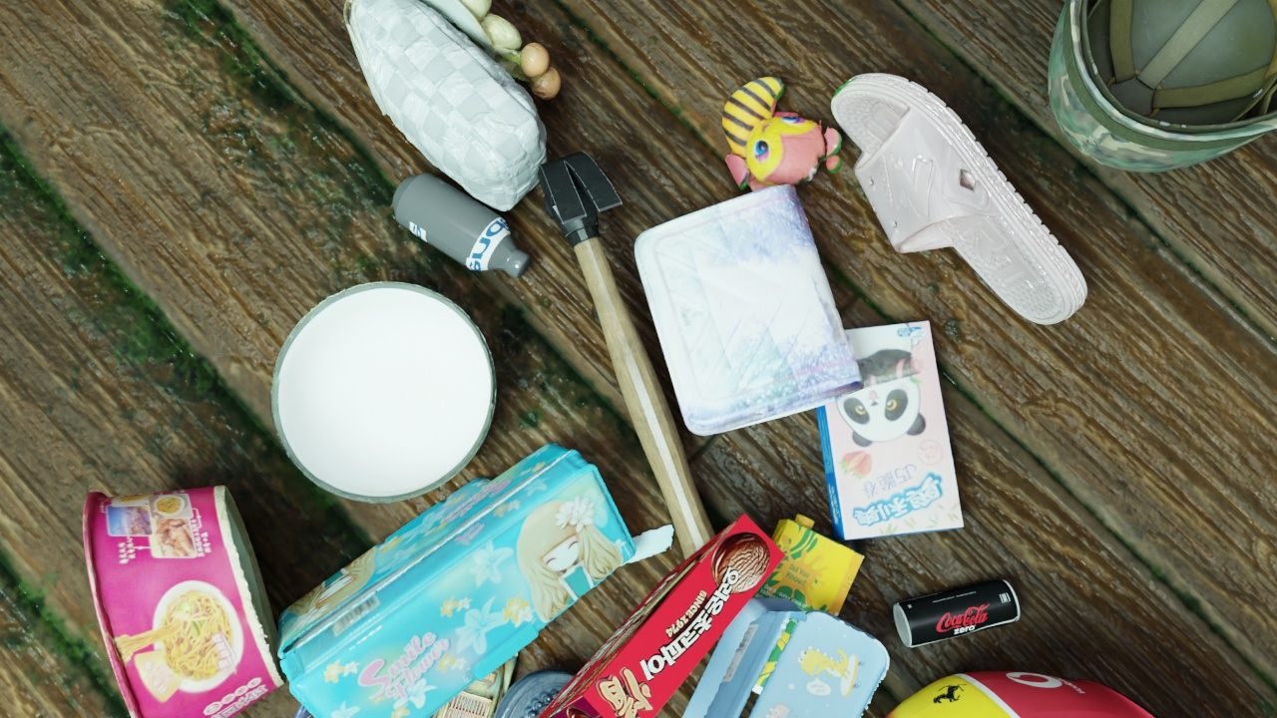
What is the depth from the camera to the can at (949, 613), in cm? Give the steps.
Edge pixels: (895, 627), (1017, 598)
Physical span across the line of sight ≈ 9.0 cm
Span in pixels = √((1017 - 895)² + (627 - 598)²) = 125 px
Focal length ≈ 920 px
Depth = focal length · physical span / span in pixels = 920 · 9.0 / 125 = 66.2 cm
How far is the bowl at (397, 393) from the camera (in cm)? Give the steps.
Edge pixels: (270, 393), (495, 392)
Physical span across the line of sight ≈ 16.1 cm
Span in pixels = √((495 - 270)² + (393 - 392)²) = 225 px
Depth = focal length · physical span / span in pixels = 920 · 16.1 / 225 = 65.8 cm
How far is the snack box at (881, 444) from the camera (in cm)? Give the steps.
Edge pixels: (868, 326), (899, 534)
Physical span across the line of sight ≈ 15.5 cm
Span in pixels = √((899 - 868)² + (534 - 326)²) = 210 px
Depth = focal length · physical span / span in pixels = 920 · 15.5 / 210 = 67.9 cm
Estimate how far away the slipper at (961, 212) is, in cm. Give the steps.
Edge pixels: (849, 79), (1047, 325)
Physical span across the line of sight ≈ 23.2 cm
Span in pixels = √((1047 - 849)² + (325 - 79)²) = 316 px
Depth = focal length · physical span / span in pixels = 920 · 23.2 / 316 = 67.5 cm
